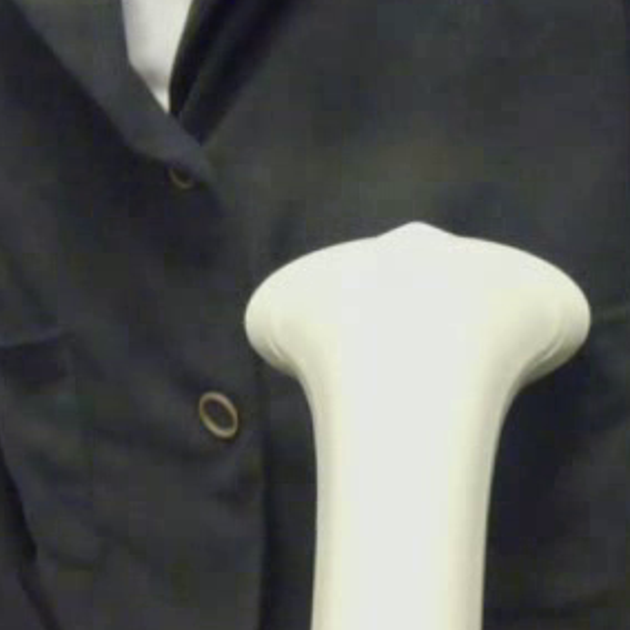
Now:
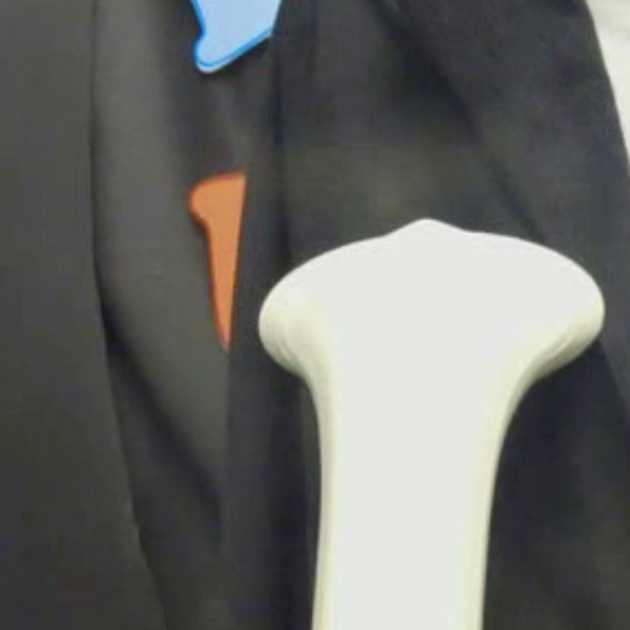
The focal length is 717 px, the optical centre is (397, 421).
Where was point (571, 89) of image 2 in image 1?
out of view
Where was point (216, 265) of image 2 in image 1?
out of view
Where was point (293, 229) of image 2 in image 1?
out of view
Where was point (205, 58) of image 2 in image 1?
out of view
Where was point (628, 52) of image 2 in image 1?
out of view
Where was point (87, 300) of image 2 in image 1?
out of view
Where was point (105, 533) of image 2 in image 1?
out of view
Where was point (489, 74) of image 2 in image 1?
out of view
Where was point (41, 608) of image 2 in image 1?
out of view
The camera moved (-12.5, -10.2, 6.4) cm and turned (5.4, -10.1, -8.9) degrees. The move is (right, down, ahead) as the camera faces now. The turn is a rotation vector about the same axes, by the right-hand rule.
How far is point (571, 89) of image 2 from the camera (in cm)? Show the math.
In image 1: out of view, so can't triangulate
Depth ~ 22.1 cm
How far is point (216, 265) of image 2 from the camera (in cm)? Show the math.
In image 1: out of view, so can't triangulate
Depth ~ 79.9 cm
